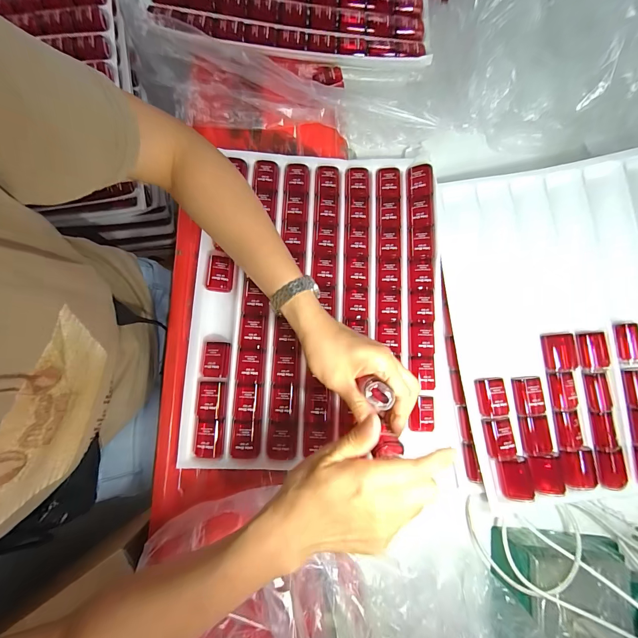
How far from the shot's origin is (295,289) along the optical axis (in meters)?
0.286

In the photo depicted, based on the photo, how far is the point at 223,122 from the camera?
1.411ft

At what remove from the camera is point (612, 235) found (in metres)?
0.381

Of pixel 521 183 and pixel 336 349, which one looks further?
pixel 521 183

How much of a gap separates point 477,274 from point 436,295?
0.063 meters

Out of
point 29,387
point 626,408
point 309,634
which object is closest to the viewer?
point 29,387

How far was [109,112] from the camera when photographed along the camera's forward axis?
0.722ft

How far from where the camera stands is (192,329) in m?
0.380

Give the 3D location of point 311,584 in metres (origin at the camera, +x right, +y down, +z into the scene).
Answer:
(-0.009, 0.289, 0.340)

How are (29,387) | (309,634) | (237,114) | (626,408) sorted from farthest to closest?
(237,114), (626,408), (309,634), (29,387)

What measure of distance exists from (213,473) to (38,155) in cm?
34.2

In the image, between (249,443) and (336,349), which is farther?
(249,443)

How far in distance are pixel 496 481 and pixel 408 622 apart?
0.177m

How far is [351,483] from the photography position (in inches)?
8.88

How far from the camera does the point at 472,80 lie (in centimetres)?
36.2

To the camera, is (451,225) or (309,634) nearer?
(309,634)

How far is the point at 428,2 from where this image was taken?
47.1 centimetres

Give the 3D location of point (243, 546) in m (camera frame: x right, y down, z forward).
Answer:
(-0.056, 0.167, 0.229)

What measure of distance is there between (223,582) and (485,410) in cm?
30.4

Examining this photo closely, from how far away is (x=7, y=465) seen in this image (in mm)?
222

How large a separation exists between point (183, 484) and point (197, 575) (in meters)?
0.149

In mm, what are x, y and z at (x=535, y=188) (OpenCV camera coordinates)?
(274, -165, 395)

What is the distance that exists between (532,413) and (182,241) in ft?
1.505
